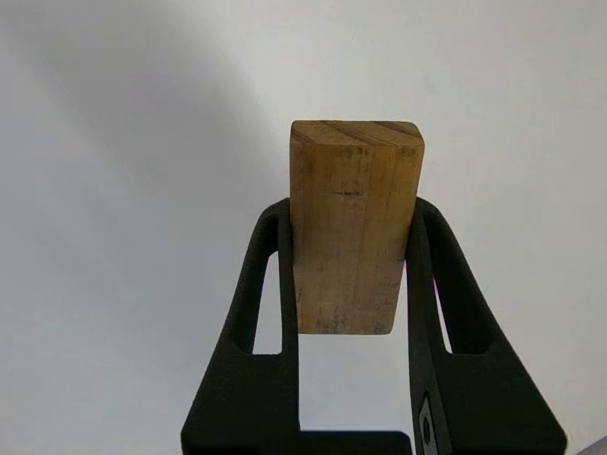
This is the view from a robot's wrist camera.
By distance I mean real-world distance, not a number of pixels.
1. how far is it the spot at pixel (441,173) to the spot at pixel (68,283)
approximately 26.2 cm
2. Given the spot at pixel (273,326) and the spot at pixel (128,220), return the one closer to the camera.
the spot at pixel (128,220)
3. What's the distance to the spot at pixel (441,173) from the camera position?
approximately 31.8 cm
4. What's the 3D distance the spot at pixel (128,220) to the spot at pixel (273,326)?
approximately 12.6 cm
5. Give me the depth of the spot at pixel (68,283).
approximately 28.5 cm
